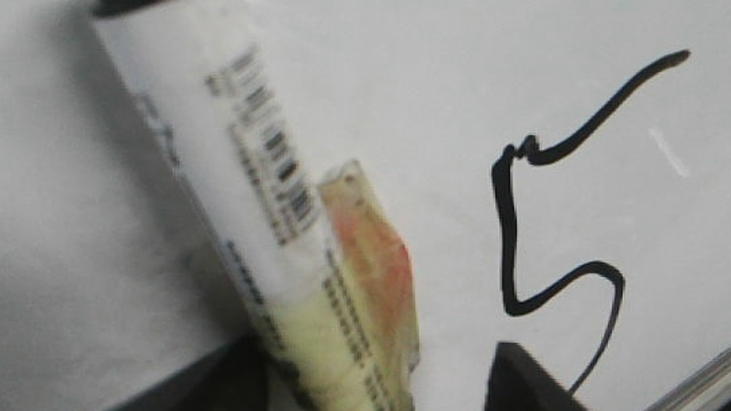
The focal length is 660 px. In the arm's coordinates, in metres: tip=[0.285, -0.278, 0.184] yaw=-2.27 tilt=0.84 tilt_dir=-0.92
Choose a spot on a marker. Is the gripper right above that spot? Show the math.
Marker: at (172, 23)
Spot straight below the gripper: (374, 386)
Gap right in the image ≈ -0.039 m
Gap up in the image ≈ 0.027 m
Image right, in the arm's axes = (cos(yaw), sin(yaw)) = (cos(-2.27), sin(-2.27)) = (-0.644, -0.765)
Image up, in the arm's axes = (-sin(yaw), cos(yaw)) = (0.765, -0.644)
Move = gap right × image right + gap up × image up = -0.039 × (-0.644, -0.765) + 0.027 × (0.765, -0.644) = (0.046, 0.012) m
Target = tip + move = (0.285, -0.278) + (0.046, 0.012) = (0.331, -0.266) m
Length of the move = √(0.046² + 0.012²) = 0.048 m
Lined up (within 0.02 m)? 0.048 ≥ 0.02, so no
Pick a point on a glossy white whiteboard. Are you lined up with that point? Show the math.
Glossy white whiteboard: at (417, 64)
Spot straight below the gripper: (374, 386)
Gap right in the image ≈ -0.001 m
Gap up in the image ≈ 0.050 m
Image right, in the arm's axes = (cos(yaw), sin(yaw)) = (cos(-2.27), sin(-2.27)) = (-0.644, -0.765)
Image up, in the arm's axes = (-sin(yaw), cos(yaw)) = (0.765, -0.644)
Move = gap right × image right + gap up × image up = -0.001 × (-0.644, -0.765) + 0.050 × (0.765, -0.644) = (0.039, -0.031) m
Target = tip + move = (0.285, -0.278) + (0.039, -0.031) = (0.324, -0.309) m
Length of the move = √(0.039² + (-0.031)²) = 0.050 m
Lined up (within 0.02 m)? 0.050 ≥ 0.02, so no
